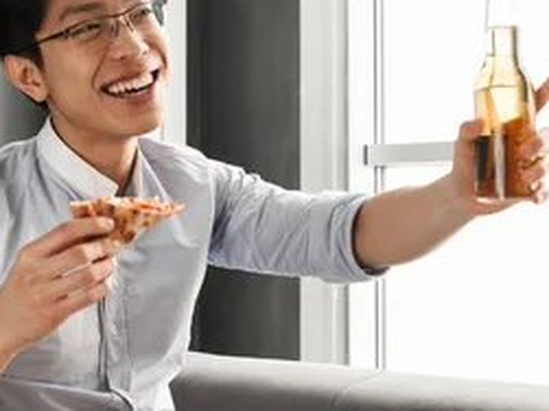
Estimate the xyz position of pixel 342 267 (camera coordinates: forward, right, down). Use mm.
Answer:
(1768, 101, 93)

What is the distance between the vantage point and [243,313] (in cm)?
287

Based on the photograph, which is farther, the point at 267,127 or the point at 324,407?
the point at 267,127

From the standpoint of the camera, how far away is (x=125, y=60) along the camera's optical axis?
1.59 metres

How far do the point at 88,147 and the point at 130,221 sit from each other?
346 millimetres

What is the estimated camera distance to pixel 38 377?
60.3 inches

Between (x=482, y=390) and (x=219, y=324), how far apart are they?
127 centimetres

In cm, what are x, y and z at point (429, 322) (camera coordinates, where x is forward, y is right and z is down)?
(282, 37, 28)

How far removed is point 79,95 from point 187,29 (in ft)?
4.39

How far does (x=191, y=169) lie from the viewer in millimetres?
1794

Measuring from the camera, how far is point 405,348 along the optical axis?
9.42 ft

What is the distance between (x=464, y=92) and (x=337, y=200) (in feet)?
3.34

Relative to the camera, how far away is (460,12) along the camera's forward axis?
107 inches

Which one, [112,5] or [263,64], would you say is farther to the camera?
[263,64]

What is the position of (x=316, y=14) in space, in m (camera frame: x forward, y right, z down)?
(2.81, 0.10, -0.46)

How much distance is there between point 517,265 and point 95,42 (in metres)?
1.34

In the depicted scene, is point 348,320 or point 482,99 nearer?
point 482,99

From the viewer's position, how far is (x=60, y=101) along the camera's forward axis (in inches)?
64.1

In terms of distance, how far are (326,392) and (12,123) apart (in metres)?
1.06

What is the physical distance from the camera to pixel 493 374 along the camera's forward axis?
266 cm

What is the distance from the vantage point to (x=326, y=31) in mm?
2840
